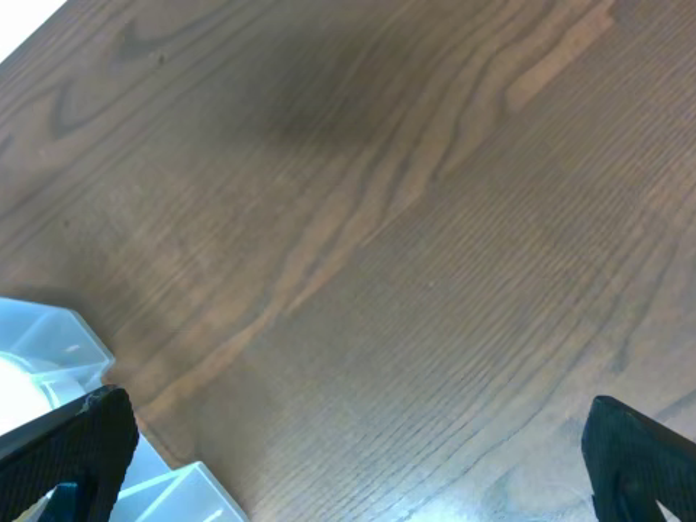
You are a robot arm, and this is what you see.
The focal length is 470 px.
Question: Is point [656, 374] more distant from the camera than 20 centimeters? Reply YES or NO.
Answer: YES

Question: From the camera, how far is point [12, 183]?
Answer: 40.6 centimeters

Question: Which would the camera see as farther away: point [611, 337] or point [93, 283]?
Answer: point [93, 283]

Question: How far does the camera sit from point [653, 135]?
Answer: 32.4 centimeters

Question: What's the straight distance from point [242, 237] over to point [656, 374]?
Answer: 30.5 centimeters

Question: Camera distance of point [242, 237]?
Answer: 36.5 centimeters

